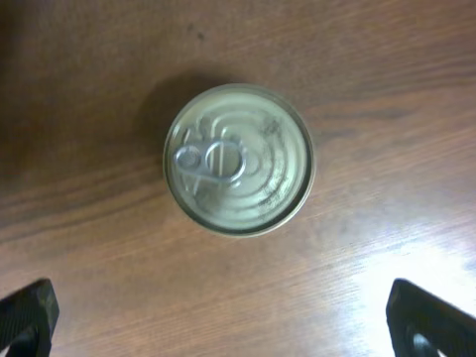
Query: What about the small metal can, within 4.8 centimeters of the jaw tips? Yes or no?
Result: no
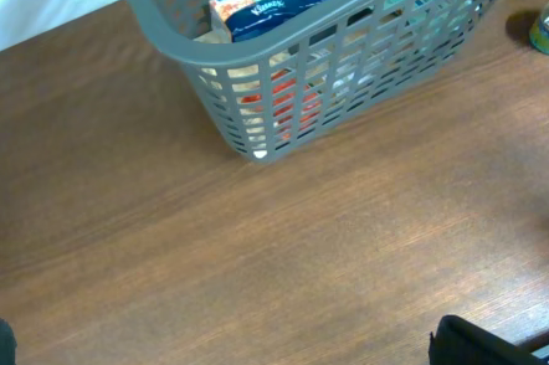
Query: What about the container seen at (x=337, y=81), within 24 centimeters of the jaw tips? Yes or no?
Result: no
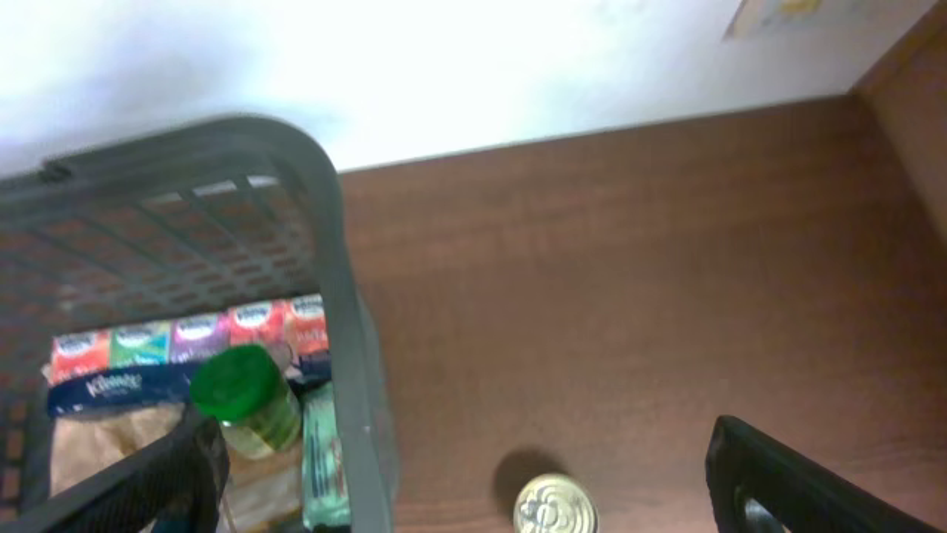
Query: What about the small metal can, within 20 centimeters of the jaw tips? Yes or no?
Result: no
